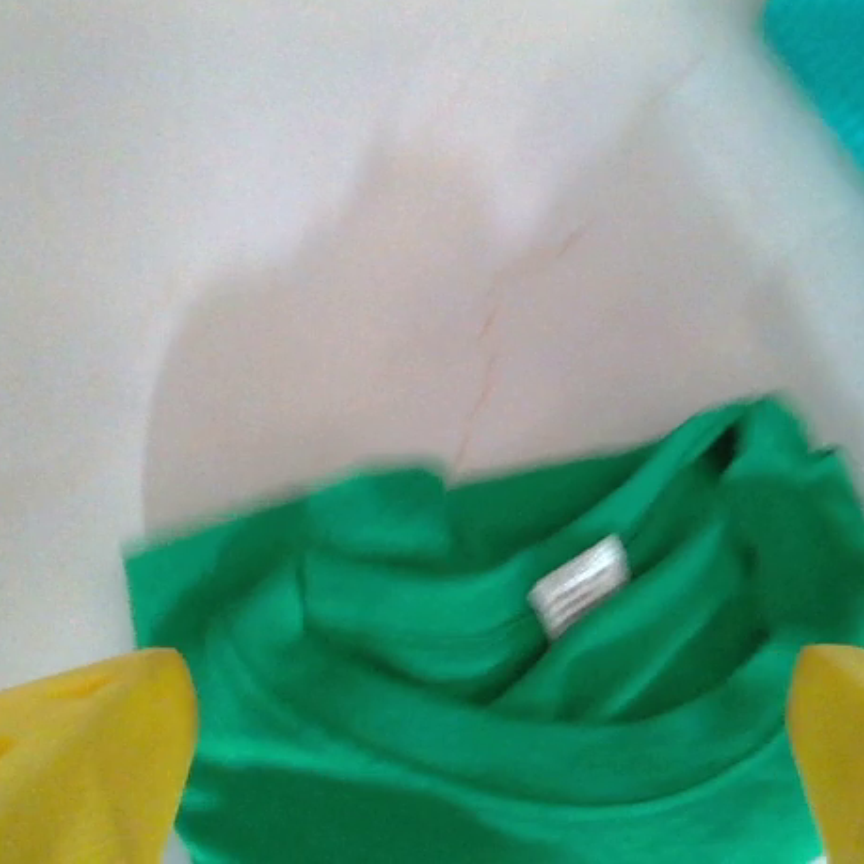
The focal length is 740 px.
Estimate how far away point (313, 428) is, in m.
0.254
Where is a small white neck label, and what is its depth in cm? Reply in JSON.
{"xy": [580, 586], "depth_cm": 22.1}
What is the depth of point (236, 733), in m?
0.181
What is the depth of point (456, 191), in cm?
32.3
